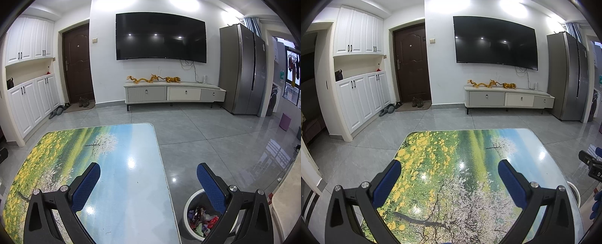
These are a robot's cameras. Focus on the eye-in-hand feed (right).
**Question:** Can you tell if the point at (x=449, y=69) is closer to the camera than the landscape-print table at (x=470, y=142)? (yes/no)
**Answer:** no

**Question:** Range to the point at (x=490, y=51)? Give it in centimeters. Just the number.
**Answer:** 153

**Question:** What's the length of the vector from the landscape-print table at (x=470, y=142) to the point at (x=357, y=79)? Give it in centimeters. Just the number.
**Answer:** 208

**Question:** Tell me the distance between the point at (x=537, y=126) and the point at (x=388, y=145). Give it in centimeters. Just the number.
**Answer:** 205

